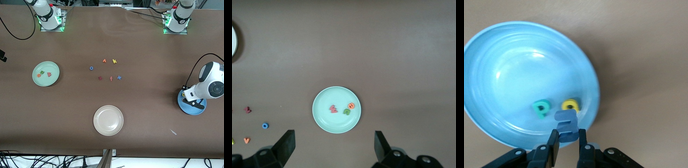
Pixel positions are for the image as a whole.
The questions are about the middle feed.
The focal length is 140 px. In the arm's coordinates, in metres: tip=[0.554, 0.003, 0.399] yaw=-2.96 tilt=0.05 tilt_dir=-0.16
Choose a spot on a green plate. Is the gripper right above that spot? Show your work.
Green plate: pixel (324, 121)
Going straight down, the gripper lands at: (345, 90)
Gap right in the picture ≈ -0.094 m
Gap up in the picture ≈ -0.134 m
Picture right, in the arm's axes = (cos(yaw), sin(yaw)) = (cos(-2.96), sin(-2.96)) = (-0.984, -0.181)
Picture up, in the arm's axes = (-sin(yaw), cos(yaw)) = (0.181, -0.984)
Move = gap right × picture right + gap up × picture up = -0.094 × (-0.984, -0.181) + (-0.134) × (0.181, -0.984) = (0.068, 0.149) m
Goal = tip + move = (0.554, 0.003) + (0.068, 0.149) = (0.622, 0.152) m
Length of the move = √(0.068² + 0.149²) = 0.164 m
Lined up (within 0.02 m)? 0.164 ≥ 0.02, so no
